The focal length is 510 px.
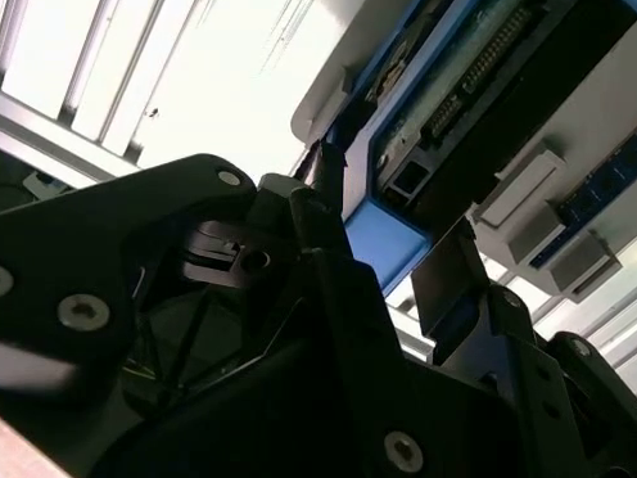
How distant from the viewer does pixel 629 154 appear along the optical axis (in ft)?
0.836

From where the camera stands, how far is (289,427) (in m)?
0.068

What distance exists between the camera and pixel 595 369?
0.104 meters

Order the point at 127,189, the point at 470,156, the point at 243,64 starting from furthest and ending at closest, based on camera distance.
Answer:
the point at 243,64, the point at 470,156, the point at 127,189

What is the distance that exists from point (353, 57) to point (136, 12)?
0.368 ft

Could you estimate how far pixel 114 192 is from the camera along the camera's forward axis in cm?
8.8

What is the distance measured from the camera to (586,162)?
27.2cm

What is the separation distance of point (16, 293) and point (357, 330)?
4.6 centimetres

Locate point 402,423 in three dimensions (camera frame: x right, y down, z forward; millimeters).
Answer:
(11, 24, 66)

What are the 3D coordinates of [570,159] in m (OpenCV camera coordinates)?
(0.139, -0.044, 0.271)

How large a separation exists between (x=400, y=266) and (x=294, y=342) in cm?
5.3

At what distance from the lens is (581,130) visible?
26.2 centimetres

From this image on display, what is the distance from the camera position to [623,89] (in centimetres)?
24.9

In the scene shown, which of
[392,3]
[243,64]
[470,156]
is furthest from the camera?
[243,64]

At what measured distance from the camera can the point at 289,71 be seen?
0.885ft

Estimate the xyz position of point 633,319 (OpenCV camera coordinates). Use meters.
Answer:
(0.219, 0.056, 0.339)

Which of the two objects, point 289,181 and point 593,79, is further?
point 593,79

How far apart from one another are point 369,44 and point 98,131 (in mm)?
163

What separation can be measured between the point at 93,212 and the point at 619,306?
13.87 inches

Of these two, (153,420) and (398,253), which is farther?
(398,253)

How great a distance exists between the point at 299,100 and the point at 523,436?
0.232 metres

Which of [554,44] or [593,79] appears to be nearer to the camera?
[554,44]

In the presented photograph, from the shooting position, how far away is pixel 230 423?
66 mm
